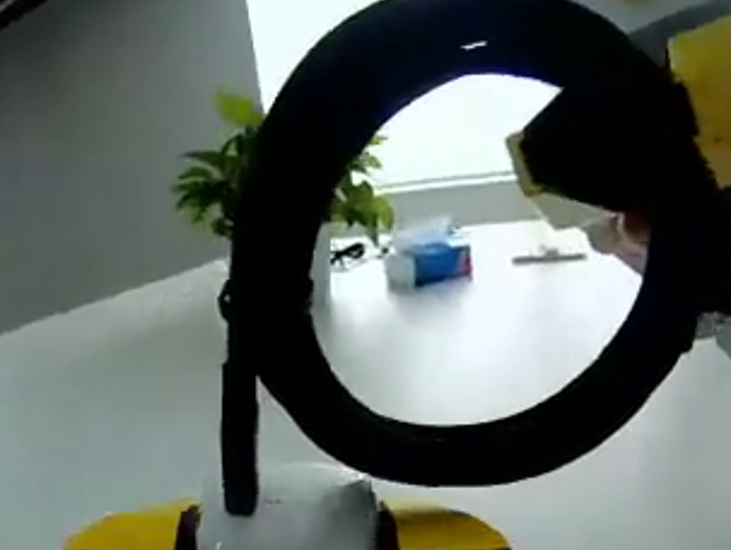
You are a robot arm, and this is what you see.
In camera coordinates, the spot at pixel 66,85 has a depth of 2.426 m.
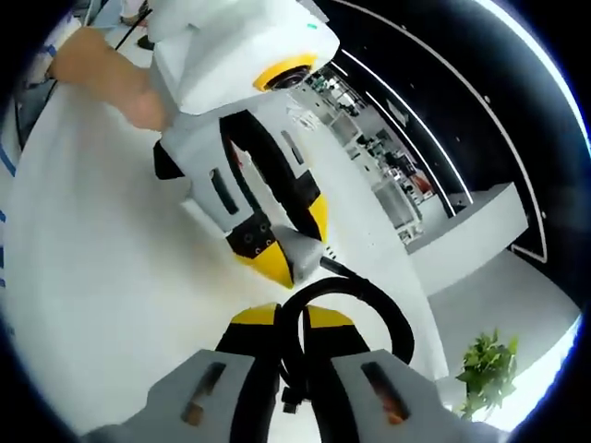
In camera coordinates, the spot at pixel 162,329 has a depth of 0.089 m.
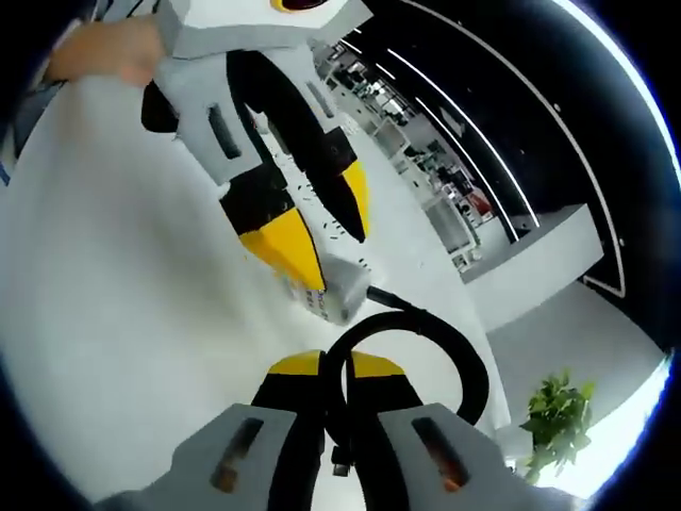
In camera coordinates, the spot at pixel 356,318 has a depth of 0.222 m.
